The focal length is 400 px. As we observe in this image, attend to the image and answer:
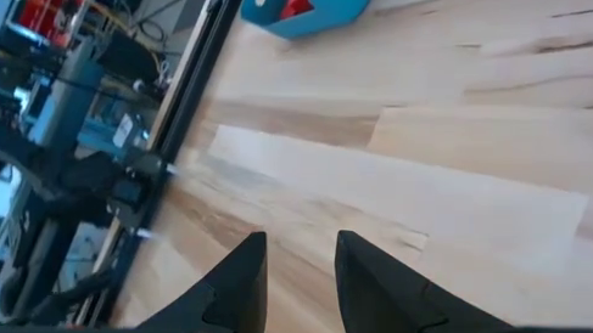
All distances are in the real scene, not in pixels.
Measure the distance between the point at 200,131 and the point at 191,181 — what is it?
0.280 feet

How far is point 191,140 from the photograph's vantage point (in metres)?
0.608

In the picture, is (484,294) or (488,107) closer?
(484,294)

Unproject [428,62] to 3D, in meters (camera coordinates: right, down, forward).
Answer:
(0.096, -0.077, 0.304)

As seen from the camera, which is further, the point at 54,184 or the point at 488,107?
the point at 54,184

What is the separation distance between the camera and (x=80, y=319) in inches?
23.51

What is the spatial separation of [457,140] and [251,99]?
0.976ft

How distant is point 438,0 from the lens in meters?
0.320

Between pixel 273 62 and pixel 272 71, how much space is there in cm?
1.3

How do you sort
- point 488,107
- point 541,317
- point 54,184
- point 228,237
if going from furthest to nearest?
point 54,184 → point 228,237 → point 488,107 → point 541,317

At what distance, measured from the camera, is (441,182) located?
25.8cm

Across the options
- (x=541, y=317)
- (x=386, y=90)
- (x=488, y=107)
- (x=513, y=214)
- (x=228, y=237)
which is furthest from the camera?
(x=228, y=237)

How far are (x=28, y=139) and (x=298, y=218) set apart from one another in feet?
1.385

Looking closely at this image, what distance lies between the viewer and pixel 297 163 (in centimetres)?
37.8

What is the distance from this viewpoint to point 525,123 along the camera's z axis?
0.765 ft

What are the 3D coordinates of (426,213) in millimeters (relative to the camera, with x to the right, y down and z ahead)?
(82, 30, 257)

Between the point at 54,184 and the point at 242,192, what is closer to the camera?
the point at 242,192

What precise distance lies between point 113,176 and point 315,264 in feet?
1.277

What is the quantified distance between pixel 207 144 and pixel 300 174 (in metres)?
0.231

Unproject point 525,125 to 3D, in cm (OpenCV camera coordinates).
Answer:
(12.7, -2.3, 23.3)

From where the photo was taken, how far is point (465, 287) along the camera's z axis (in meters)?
0.222

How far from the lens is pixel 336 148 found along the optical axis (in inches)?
13.55

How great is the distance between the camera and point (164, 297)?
48.8cm
